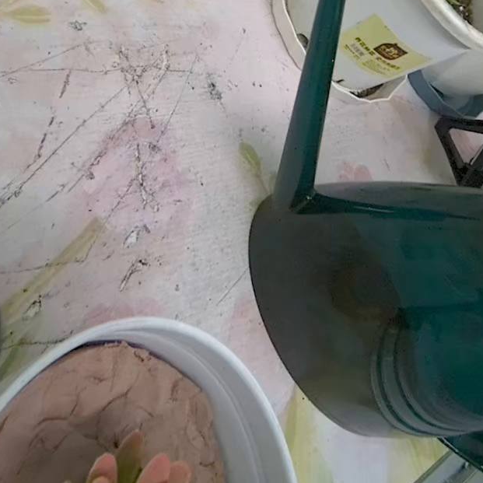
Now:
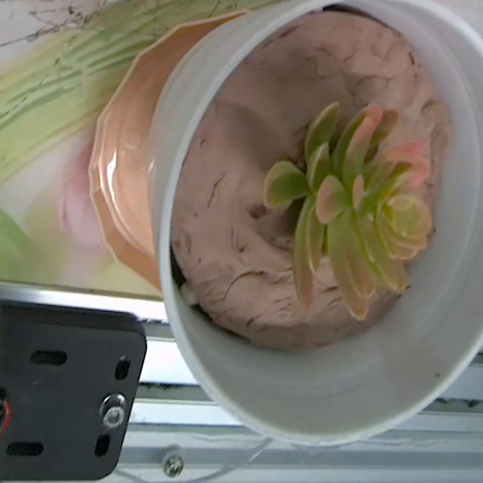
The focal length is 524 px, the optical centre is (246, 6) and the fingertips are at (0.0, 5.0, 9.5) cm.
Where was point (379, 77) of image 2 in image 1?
[115, 399]
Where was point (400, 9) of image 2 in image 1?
[116, 332]
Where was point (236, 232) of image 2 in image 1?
out of view
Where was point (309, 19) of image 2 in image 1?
[20, 400]
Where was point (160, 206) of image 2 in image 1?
out of view
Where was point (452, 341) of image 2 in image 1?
out of view
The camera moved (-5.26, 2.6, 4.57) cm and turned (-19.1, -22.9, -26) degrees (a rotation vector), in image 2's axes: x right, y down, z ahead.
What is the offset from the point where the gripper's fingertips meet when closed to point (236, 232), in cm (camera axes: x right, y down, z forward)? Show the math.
Match in image 1: out of view, so can't triangulate
Depth by eye ~ 17.9 cm
Right of the camera ~ -0.4 cm
Down from the camera ~ 7.3 cm
Offset = (right, down, depth) - fingertips = (-0.4, 7.3, 17.9) - (0.0, 5.0, 9.5) = (-0.4, 2.3, 8.4) cm
Is that point where the fingertips would close? no
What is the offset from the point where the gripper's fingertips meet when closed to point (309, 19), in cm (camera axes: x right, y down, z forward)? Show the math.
Match in image 1: (20, 400)
Lens distortion: small
Corrected for the turn = (20, 400) rotated by (19.1, 22.9, 26) degrees = (173, 91)
Disparity in x = 173 - 309 = -136 px
Pixels from centre = 173 - 246 = -73 px
Depth = (focal length * move right - pixels from centre * move ahead) / disparity = (524 * (-5.26) - (-73) * 4.57) / (-136) = (-2756.24 - (-333.61)) / (-136) = -2422.63 / (-136) = 17.8 cm
Right of the camera = (x - centre x) * depth / focal length = (309 - 246) * 17.8 / 524 = 2.1 cm
Down from the camera = (y - centre y) * depth / focal length = (19 - 6) * 17.8 / 524 = 0.4 cm
Offset = (right, down, depth) - fingertips = (2.1, 0.4, 17.8) - (0.0, 5.0, 9.5) = (2.1, -4.6, 8.3) cm
Is that point where the fingertips would close? no
